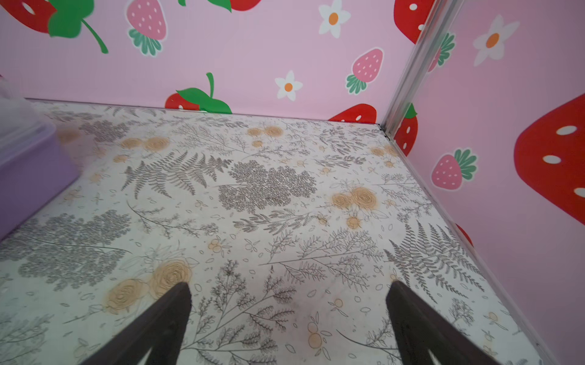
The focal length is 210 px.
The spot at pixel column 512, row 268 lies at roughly 0.28 m from the camera.
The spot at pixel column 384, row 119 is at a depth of 0.55 m.
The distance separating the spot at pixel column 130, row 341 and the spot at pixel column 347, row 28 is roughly 0.51 m.
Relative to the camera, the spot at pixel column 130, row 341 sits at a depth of 0.06 m.
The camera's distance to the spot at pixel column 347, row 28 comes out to 0.41 m.
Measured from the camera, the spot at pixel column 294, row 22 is 0.40 m away.
